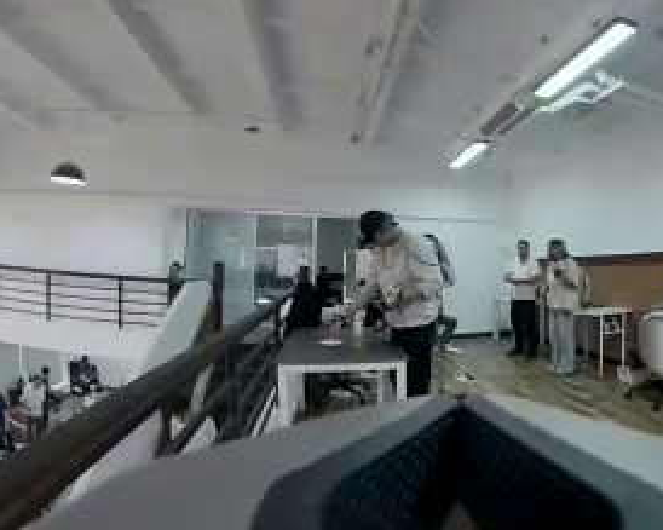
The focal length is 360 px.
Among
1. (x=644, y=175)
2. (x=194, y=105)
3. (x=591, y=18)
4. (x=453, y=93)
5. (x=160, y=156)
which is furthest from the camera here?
(x=160, y=156)

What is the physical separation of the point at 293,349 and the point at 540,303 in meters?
3.530

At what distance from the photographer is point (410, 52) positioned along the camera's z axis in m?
3.332

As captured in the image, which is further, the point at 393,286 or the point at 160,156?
the point at 160,156

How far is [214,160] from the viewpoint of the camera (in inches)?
240.09

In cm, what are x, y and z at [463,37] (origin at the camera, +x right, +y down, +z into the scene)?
(113.4, -217.1, 288.0)

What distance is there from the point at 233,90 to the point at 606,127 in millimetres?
5017

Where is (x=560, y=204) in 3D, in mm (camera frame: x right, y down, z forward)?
(3247, -844, 4464)

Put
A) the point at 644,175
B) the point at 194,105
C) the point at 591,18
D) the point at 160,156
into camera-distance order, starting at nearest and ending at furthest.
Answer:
1. the point at 591,18
2. the point at 644,175
3. the point at 194,105
4. the point at 160,156

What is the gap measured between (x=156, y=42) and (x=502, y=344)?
6.011 meters

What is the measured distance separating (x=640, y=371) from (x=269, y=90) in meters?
5.347

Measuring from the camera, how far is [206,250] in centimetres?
677.0

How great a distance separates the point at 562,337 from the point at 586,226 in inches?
63.68

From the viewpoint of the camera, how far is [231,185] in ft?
20.270

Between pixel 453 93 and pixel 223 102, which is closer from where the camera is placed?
pixel 453 93

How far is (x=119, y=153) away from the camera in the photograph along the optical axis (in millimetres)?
5901

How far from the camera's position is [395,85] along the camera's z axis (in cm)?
409.0

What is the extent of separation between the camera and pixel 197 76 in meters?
4.478

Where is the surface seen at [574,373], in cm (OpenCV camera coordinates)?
(263.8, 133.6, 343.7)

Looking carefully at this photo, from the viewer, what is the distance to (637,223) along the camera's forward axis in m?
3.036

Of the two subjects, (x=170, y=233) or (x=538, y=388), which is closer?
(x=538, y=388)

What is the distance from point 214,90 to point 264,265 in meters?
3.136

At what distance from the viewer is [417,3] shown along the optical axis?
2.423 meters
